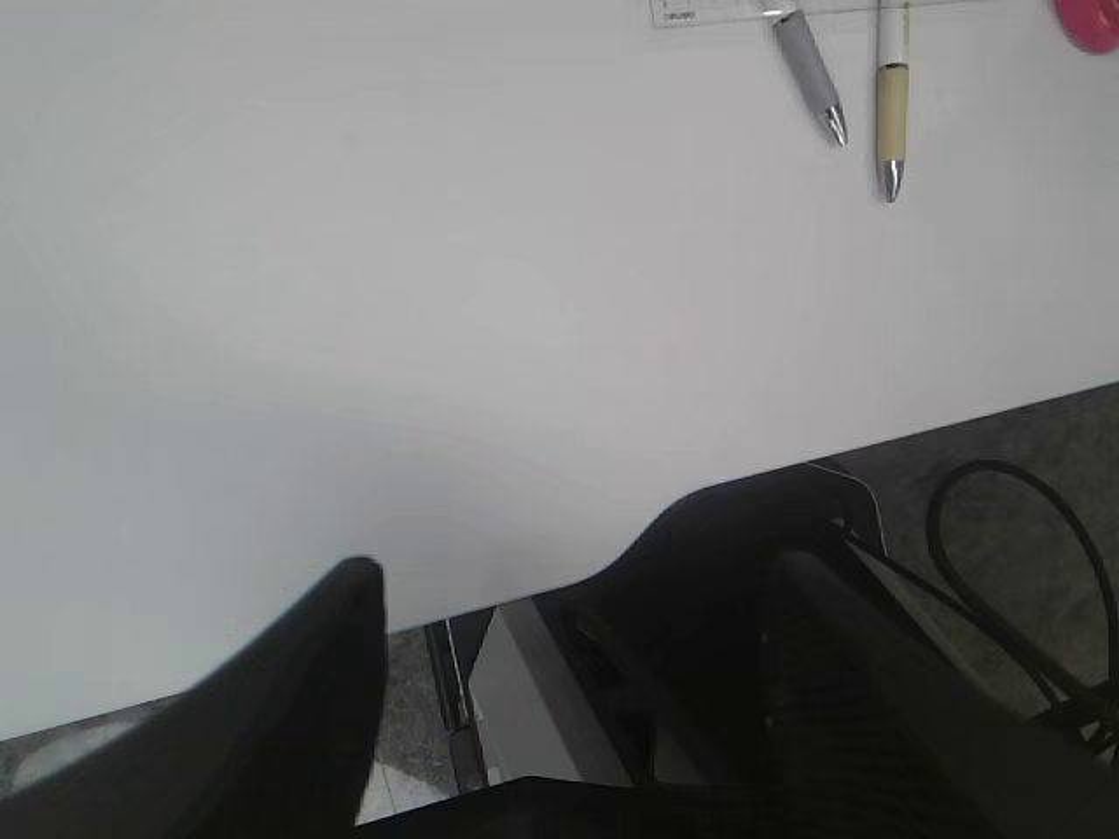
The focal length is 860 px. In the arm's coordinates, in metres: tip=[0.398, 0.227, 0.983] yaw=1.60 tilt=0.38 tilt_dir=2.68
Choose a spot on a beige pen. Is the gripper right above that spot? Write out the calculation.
Beige pen: pixel (899, 112)
Going straight down, the gripper lands at: (462, 454)
Gap right in the picture ≈ 0.177 m
Gap up in the picture ≈ 0.140 m
Picture right, in the arm's axes = (cos(yaw), sin(yaw)) = (cos(1.60), sin(1.60)) = (-0.029, 1.000)
Picture up, in the arm's axes = (-sin(yaw), cos(yaw)) = (-1.000, -0.029)
Move = gap right × picture right + gap up × picture up = 0.177 × (-0.029, 1.000) + 0.140 × (-1.000, -0.029) = (-0.145, 0.173) m
Goal = tip + move = (0.398, 0.227) + (-0.145, 0.173) = (0.253, 0.400) m
Length of the move = √((-0.145)² + 0.173²) = 0.226 m
Lined up (within 0.02 m)? 0.226 ≥ 0.02, so no
